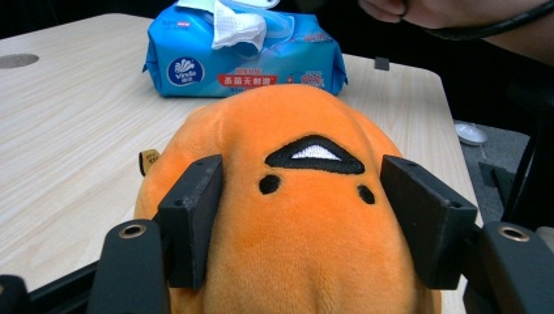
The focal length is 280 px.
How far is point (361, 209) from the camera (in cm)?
8.1
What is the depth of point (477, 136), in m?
1.417
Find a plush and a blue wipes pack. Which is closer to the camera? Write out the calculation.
Plush: at (309, 251), depth ≈ 7.1 cm
Blue wipes pack: at (229, 47), depth ≈ 27.2 cm
Compare the depths: 7.1 < 27.2
Closer: plush
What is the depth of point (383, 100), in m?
0.338
